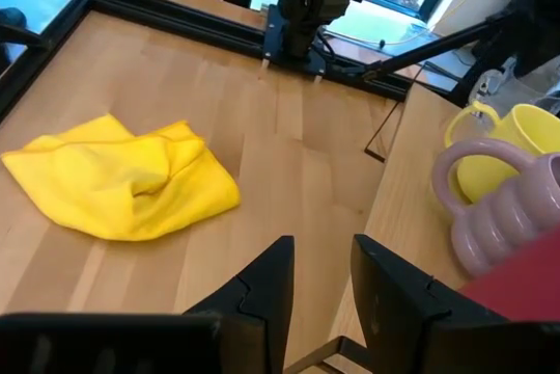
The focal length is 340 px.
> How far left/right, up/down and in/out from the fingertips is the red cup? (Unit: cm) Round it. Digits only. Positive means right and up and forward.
(+13, -5, +5)
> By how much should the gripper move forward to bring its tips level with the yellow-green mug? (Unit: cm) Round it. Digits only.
24
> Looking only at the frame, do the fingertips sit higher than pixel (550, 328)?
yep
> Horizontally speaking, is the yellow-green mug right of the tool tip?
yep
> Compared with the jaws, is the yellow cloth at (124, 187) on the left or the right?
left
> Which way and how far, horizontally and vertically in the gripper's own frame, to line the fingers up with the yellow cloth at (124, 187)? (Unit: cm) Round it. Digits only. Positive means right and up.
(-18, -6)
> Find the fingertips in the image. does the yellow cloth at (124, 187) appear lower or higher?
higher
